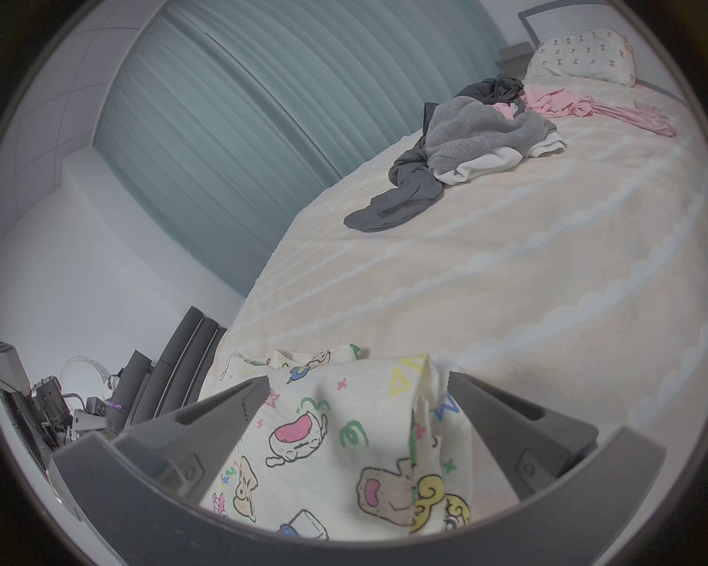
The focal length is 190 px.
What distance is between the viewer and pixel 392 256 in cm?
23.8

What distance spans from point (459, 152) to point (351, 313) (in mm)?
270

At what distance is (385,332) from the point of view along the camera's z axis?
171 millimetres

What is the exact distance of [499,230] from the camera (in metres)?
0.15

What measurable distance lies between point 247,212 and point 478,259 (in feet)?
5.73

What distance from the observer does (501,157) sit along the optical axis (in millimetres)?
183

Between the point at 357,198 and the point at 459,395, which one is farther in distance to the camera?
the point at 357,198

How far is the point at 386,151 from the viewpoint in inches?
32.86

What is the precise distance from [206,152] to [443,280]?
1.82 metres

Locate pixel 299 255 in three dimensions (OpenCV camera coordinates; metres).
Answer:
(-0.145, -0.075, 0.501)

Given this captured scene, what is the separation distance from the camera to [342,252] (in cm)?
33.8

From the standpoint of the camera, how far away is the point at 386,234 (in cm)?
28.0

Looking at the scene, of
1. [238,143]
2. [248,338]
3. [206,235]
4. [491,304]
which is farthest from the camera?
[206,235]

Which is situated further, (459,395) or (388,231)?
(388,231)

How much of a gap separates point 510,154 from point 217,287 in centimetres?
230.9

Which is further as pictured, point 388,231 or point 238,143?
point 238,143

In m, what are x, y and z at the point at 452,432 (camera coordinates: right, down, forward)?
(0.058, 0.086, 0.085)

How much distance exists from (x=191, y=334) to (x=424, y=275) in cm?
199.4

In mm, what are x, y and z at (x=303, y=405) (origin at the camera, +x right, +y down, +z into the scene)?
(-31, 77, 106)

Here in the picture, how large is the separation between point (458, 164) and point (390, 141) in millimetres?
1170

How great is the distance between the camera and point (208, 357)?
140.9 centimetres

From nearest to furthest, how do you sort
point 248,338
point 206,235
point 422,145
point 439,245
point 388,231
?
point 439,245
point 388,231
point 422,145
point 248,338
point 206,235

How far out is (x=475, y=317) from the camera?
12.5 cm
